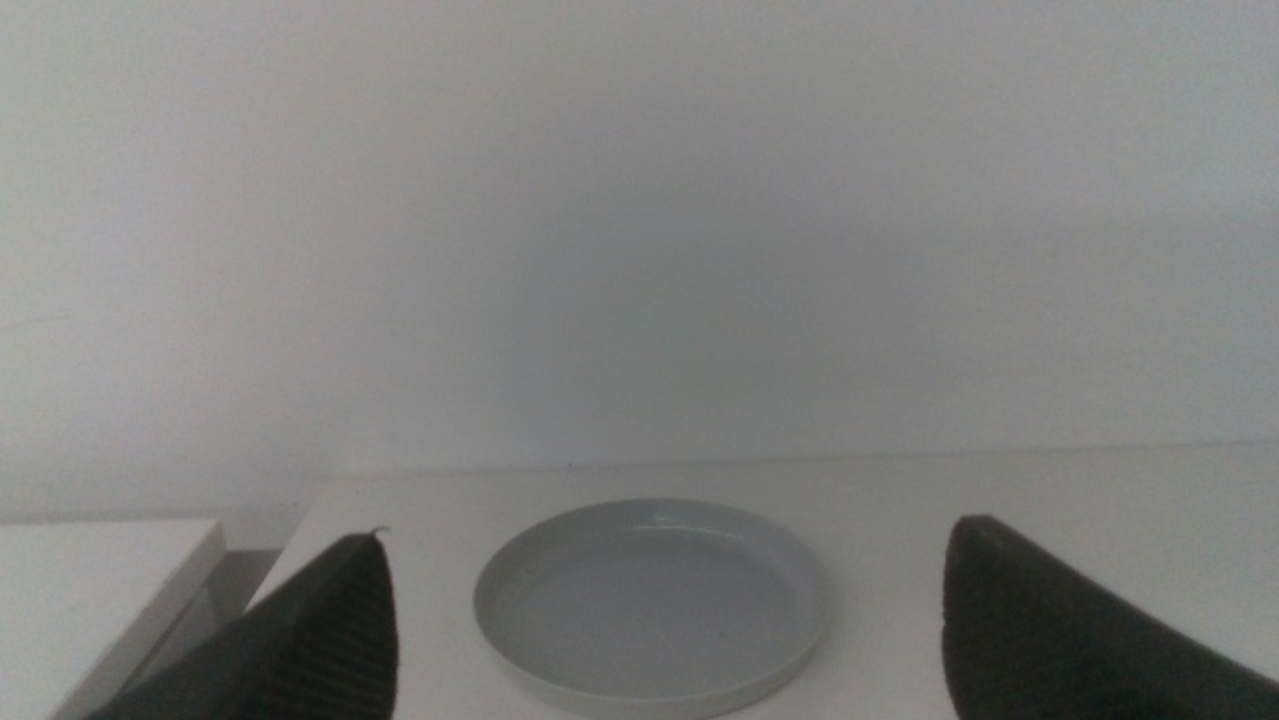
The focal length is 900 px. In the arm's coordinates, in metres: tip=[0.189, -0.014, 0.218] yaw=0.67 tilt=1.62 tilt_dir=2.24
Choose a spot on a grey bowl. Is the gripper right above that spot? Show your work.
Grey bowl: at (650, 605)
Spot straight below the gripper: below the image
Offset right in the image ~ 0.000 m
Offset up in the image ~ 0.310 m
Image right, in the arm's axes = (cos(yaw), sin(yaw)) = (cos(0.67), sin(0.67)) = (0.784, 0.621)
Image up, in the arm's axes = (-sin(yaw), cos(yaw)) = (-0.621, 0.784)
Move = offset right * image right + offset up * image up = 0.000 * (0.784, 0.621) + 0.310 * (-0.621, 0.784) = (-0.193, 0.243) m
New position = tip + move = (0.189, -0.014) + (-0.193, 0.243) = (-0.004, 0.229) m
Distance to move = sqrt((-0.193)**2 + 0.243**2) = 0.310 m
Lined up (within 0.02 m)? 0.310 >= 0.02, so no
